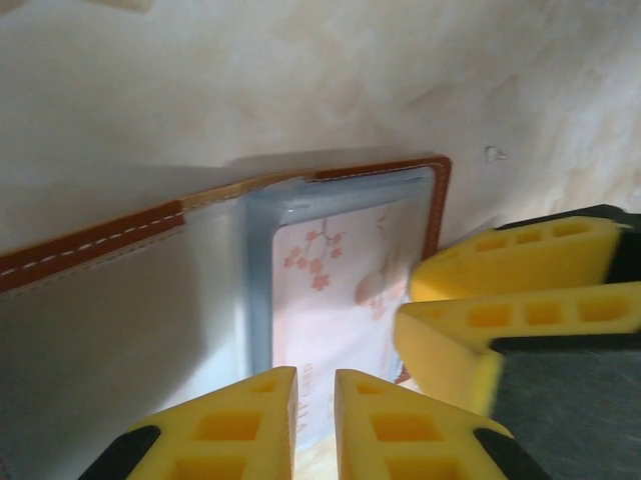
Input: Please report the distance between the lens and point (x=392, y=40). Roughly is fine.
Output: 11 cm
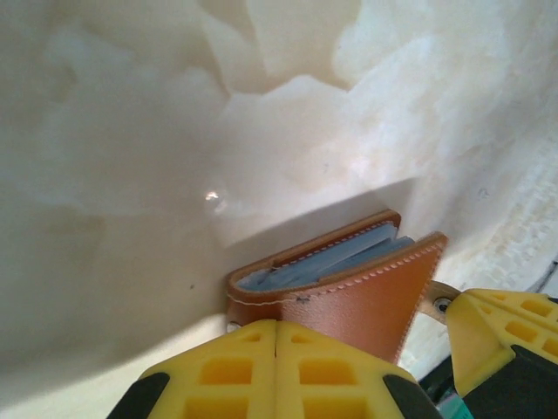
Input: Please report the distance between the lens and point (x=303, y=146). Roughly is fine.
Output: 9 cm
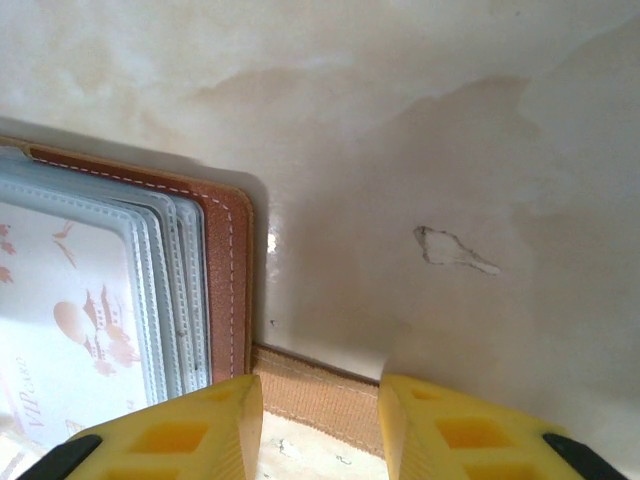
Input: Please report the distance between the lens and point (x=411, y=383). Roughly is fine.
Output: 8 cm
